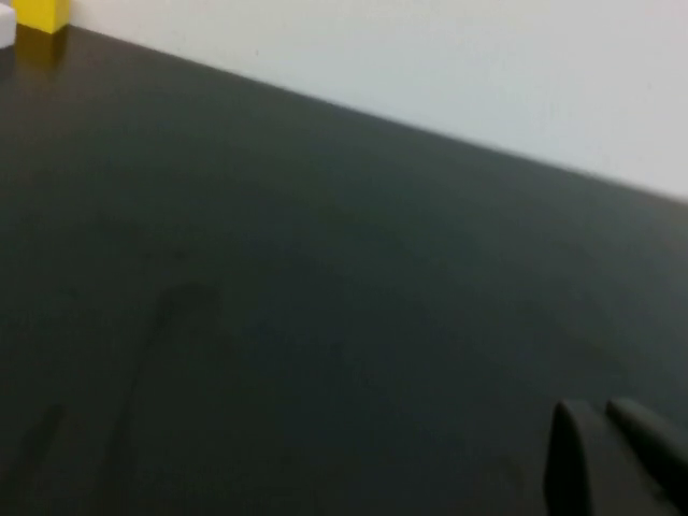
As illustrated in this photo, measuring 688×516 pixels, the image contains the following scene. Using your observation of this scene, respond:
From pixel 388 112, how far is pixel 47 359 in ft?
1.39

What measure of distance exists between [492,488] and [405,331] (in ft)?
0.32

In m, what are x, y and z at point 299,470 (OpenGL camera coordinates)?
(-0.014, -0.084, -0.265)

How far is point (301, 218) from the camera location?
412mm

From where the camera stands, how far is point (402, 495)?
274 millimetres

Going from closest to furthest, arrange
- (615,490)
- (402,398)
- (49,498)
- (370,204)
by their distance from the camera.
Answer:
(615,490), (49,498), (402,398), (370,204)

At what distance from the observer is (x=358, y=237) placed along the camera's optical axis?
0.42 meters

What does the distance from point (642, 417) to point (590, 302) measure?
376mm

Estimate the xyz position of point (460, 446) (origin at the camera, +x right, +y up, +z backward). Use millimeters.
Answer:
(60, -86, -308)

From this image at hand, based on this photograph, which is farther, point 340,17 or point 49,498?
point 340,17

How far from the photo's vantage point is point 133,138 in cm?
42.0

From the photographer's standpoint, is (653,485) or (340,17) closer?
(653,485)

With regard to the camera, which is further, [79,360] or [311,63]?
[311,63]

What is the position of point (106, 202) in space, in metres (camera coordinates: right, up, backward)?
(-0.125, 0.035, -0.358)

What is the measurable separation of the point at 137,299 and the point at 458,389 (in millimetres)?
168

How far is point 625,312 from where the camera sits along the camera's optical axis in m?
0.46

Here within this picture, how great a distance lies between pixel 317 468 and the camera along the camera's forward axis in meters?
0.27

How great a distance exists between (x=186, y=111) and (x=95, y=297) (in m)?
0.22

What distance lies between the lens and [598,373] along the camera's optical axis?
1.292ft

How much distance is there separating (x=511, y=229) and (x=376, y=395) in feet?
0.81

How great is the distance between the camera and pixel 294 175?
0.45 metres

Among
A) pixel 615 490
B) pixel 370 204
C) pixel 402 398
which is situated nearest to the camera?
pixel 615 490

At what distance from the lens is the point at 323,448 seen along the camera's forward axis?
278 mm
